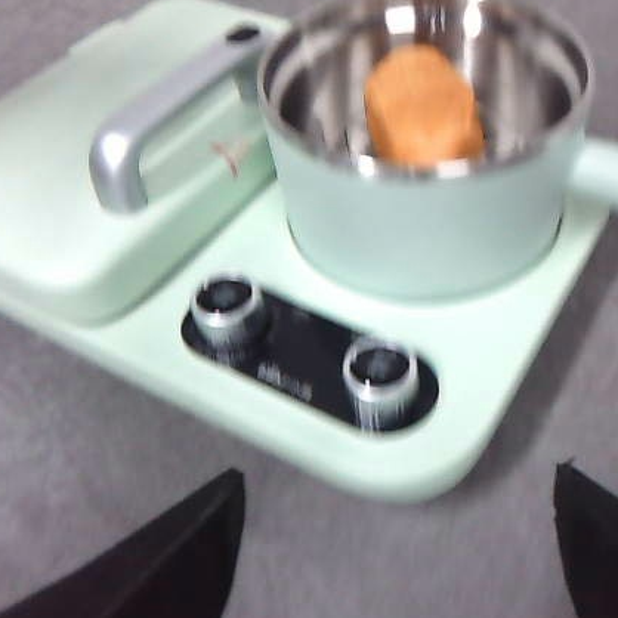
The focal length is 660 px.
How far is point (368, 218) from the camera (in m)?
0.294
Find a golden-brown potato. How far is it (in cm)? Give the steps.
Location: (420, 107)
Edge pixels: (367, 117), (474, 94)
Size in pixels = √((474 - 367)² + (117 - 94)²) = 109 px
True size ≈ 5.1 cm
Depth = focal length · true size / size in pixels = 660 · 5.1 / 109 = 30.9 cm
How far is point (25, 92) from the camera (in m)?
0.402
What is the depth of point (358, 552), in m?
0.313
